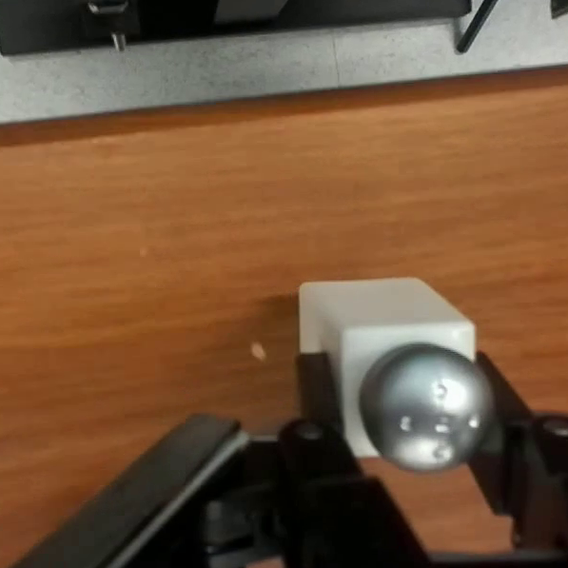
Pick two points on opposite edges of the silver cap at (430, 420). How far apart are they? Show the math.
Physical span ~ 2.6 cm
Edge pixels: (413, 344), (441, 468)
Span in pixels = sqrt((441 - 413)**2 + (468 - 344)**2) = 127 px
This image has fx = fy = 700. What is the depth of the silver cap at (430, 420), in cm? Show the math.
Distance from the camera = focal length * physical span / span in pixels = 700 * 2.6 / 127 = 14.3 cm
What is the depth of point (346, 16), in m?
0.94
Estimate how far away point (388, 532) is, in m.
0.09
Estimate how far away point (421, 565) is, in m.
0.09
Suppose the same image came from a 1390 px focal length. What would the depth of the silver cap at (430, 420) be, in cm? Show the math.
Distance from the camera = focal length * physical span / span in pixels = 1390 * 2.6 / 127 = 28.5 cm
